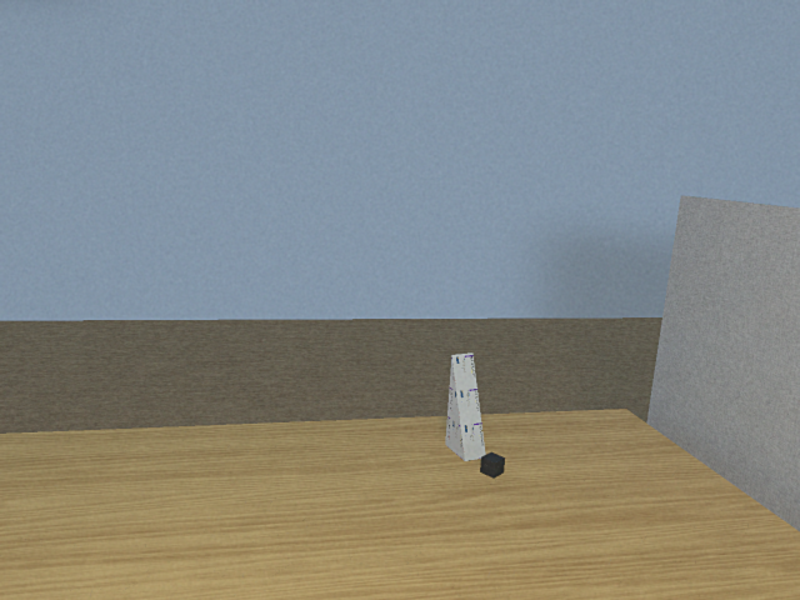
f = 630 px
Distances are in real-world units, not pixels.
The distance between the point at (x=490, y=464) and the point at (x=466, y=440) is 8cm.
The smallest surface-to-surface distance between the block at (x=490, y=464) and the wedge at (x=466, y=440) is 3cm.
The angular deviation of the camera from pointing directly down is 77°.
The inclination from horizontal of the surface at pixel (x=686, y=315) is 90°.
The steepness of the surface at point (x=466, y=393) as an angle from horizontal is 68°.
